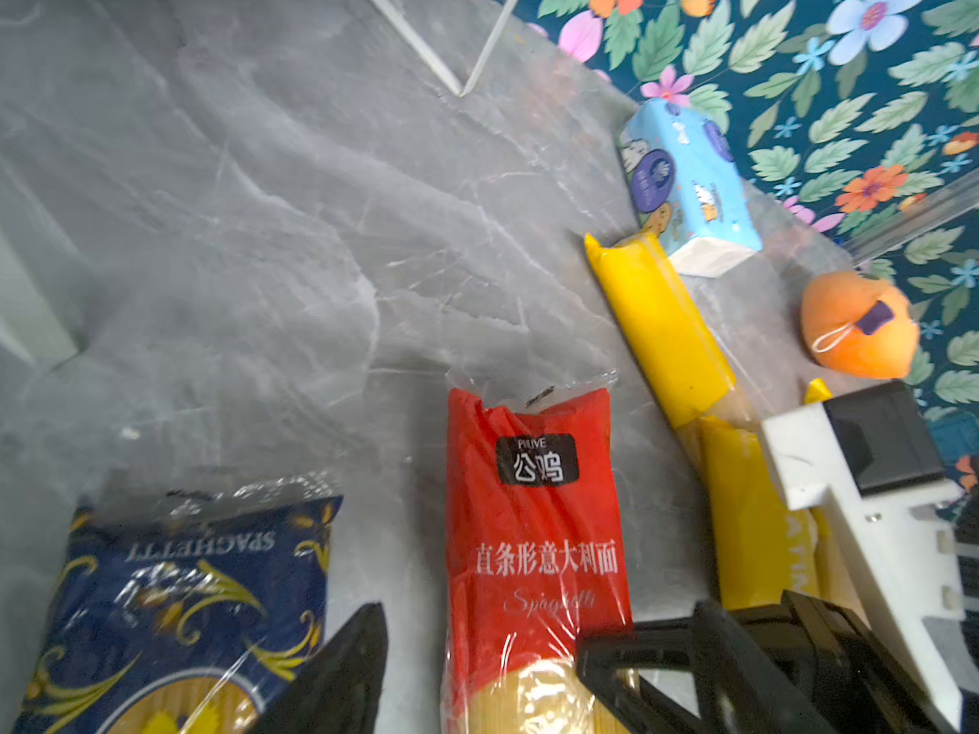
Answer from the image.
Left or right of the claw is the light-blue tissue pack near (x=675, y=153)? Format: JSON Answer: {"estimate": "right"}
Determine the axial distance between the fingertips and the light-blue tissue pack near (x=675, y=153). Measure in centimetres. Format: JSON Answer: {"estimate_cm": 35.2}
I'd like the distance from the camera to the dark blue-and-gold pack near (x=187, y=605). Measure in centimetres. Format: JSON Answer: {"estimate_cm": 14.0}
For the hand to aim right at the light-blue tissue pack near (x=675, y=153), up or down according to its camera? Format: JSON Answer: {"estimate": "up"}
